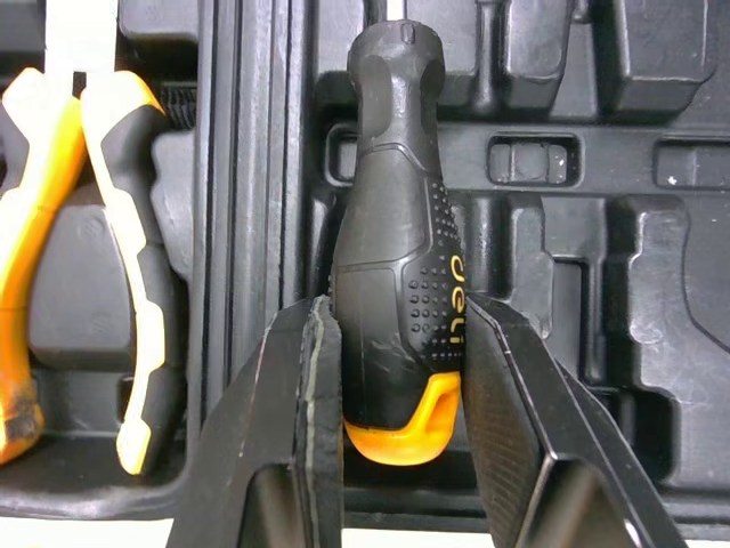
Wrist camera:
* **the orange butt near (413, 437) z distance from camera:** 8.0 cm.
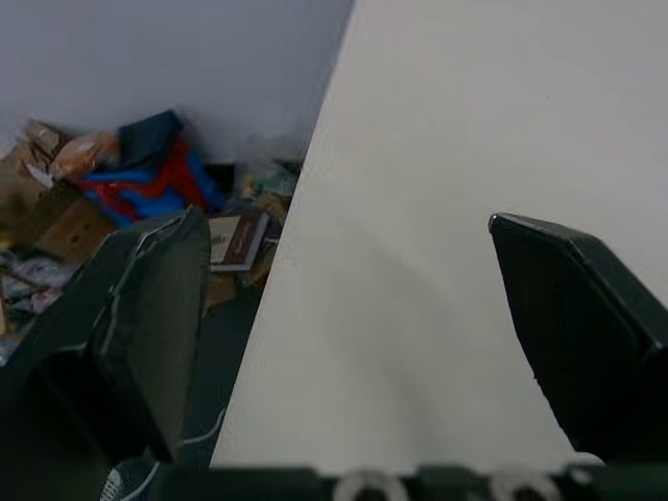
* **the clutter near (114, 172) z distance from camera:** 93.0 cm.
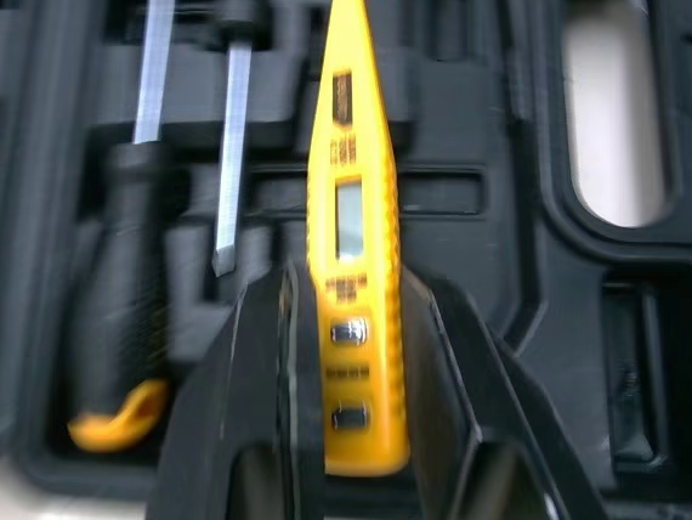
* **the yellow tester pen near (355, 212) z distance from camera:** 9.6 cm.
